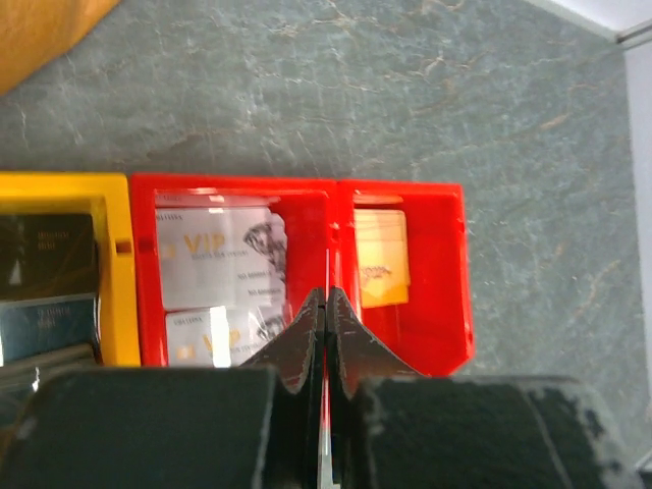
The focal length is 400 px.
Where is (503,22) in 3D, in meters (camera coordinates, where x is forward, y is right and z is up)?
(0.492, 0.214, 0.278)

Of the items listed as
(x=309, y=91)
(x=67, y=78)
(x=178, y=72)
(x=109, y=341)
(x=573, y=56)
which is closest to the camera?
(x=109, y=341)

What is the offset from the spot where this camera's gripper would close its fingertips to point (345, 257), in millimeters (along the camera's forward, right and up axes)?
(105, 11, 12)

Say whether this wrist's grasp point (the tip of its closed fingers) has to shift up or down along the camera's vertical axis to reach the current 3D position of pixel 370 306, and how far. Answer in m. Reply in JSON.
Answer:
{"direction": "down", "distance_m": 0.030}

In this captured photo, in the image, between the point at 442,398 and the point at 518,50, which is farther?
the point at 518,50

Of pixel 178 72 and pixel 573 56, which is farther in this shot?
pixel 573 56

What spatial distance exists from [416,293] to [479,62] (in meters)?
0.295

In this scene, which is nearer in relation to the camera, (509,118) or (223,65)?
(223,65)

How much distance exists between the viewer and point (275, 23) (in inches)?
12.64

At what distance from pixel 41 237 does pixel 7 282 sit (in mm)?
29

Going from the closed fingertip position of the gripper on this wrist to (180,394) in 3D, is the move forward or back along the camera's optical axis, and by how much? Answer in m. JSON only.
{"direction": "back", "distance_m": 0.116}

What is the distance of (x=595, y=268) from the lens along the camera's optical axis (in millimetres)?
602

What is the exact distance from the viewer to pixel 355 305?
0.255 meters

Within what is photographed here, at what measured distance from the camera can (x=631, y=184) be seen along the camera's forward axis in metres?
0.682

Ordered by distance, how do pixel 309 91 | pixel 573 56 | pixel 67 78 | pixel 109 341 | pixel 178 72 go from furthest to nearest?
pixel 573 56 → pixel 309 91 → pixel 178 72 → pixel 67 78 → pixel 109 341

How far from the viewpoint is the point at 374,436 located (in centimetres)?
3.1

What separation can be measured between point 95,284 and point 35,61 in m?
0.126

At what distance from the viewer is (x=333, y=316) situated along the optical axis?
11.2 centimetres

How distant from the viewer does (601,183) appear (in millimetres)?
622

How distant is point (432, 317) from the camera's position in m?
0.342

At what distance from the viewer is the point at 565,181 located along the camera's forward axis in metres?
0.561

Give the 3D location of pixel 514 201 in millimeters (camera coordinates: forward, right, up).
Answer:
(492, 226, 55)

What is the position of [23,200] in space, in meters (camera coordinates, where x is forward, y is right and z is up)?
(0.174, -0.136, 0.020)

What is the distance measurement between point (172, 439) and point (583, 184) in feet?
2.253

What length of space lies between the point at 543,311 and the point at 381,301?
30.0 centimetres

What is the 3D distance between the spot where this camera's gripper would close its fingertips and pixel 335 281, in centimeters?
10.3

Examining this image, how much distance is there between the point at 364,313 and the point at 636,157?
2.136 feet
